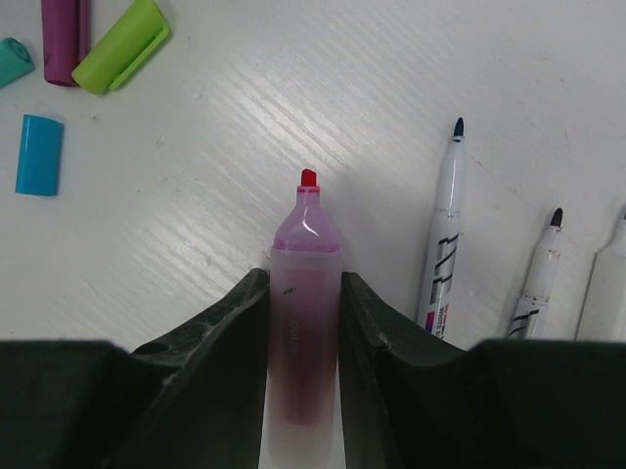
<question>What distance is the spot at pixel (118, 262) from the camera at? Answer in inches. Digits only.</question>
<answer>6.1</answer>
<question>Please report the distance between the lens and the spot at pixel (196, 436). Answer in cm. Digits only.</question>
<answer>2.9</answer>
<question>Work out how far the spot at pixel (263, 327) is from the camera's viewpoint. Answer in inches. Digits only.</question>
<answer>3.4</answer>
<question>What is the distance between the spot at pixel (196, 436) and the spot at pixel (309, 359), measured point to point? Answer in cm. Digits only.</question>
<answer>9.9</answer>
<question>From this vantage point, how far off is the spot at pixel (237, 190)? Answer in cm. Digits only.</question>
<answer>15.0</answer>
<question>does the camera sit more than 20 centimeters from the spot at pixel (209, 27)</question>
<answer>No</answer>
